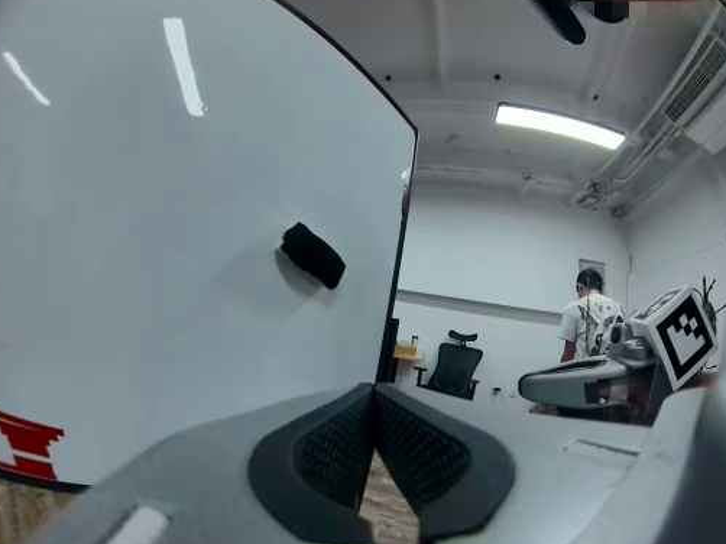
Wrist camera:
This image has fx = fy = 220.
How far should the jaws open to grab the black eraser? Tell me briefly. Probably around 5.7 centimeters.
Depth estimate for the black eraser, please. Tell me briefly. Roughly 31.3 centimeters.
